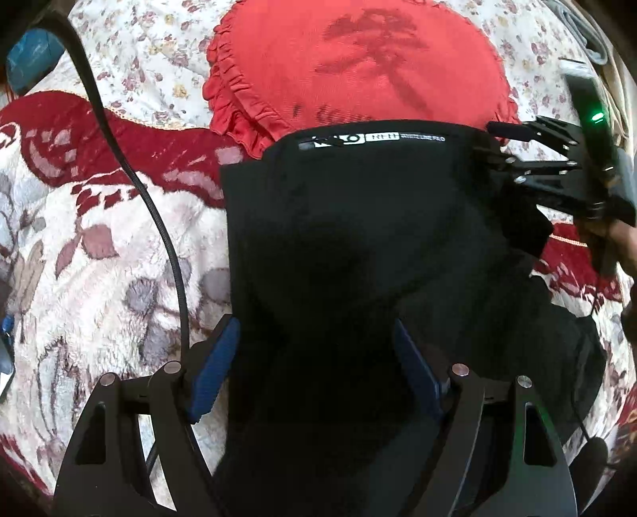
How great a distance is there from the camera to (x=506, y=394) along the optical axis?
2.19 inches

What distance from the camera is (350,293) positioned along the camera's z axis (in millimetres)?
133

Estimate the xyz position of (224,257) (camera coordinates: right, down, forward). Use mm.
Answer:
(-57, -2, 147)

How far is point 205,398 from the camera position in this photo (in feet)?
0.224

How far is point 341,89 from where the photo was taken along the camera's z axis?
0.584 ft

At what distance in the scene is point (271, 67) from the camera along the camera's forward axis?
17.2 centimetres

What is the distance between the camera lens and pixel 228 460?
0.087 m

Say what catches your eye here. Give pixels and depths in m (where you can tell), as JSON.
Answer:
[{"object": "black cable", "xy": [159, 223]}, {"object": "white label", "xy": [374, 139], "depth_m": 0.167}, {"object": "blanket", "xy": [100, 278]}, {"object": "red frilled cushion", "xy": [358, 68], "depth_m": 0.169}]

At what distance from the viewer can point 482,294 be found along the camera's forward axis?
134mm

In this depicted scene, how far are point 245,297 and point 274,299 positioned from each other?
1.7 cm

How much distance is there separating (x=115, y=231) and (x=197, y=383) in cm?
15.7

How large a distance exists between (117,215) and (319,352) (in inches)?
7.57

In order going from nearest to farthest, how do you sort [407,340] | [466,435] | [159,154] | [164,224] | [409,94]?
[466,435], [407,340], [164,224], [409,94], [159,154]

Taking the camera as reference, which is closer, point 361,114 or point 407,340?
point 407,340

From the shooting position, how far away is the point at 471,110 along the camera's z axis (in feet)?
0.638

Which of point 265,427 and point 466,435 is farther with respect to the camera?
point 265,427

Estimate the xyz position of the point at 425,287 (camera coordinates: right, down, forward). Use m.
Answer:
(0.066, 0.016, 0.136)

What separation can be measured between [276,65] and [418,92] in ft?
0.449
